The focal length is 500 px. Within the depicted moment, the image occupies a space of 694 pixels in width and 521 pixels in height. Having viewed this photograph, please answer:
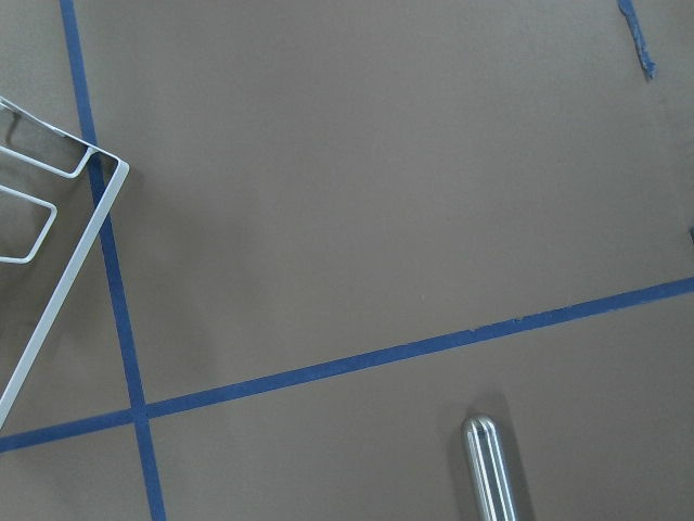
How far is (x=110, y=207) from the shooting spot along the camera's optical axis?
360 mm

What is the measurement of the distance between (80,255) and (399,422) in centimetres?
25.0

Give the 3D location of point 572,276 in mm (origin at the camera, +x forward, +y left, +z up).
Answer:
(346, -154, -9)

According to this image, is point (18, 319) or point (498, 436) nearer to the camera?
point (498, 436)

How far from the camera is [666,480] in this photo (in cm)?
33.1

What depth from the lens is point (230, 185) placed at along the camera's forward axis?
36.0 centimetres

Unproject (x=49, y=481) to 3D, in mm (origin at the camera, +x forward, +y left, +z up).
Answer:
(344, 204, -149)

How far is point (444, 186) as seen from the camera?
35.5 centimetres

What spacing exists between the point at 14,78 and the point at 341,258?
0.916ft

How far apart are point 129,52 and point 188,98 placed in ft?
0.190

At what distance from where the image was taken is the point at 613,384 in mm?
339

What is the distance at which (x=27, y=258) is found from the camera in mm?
348

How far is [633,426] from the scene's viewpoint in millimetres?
335

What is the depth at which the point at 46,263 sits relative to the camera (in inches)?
14.07

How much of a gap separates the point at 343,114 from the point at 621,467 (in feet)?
1.004

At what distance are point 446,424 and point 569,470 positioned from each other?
0.283 feet

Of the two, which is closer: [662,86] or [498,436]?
[498,436]

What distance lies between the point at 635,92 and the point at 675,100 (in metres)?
0.028

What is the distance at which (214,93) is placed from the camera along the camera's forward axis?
1.206 feet

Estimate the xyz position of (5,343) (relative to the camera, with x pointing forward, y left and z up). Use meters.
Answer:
(0.353, 0.240, -0.056)

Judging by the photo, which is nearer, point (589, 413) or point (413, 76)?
point (589, 413)
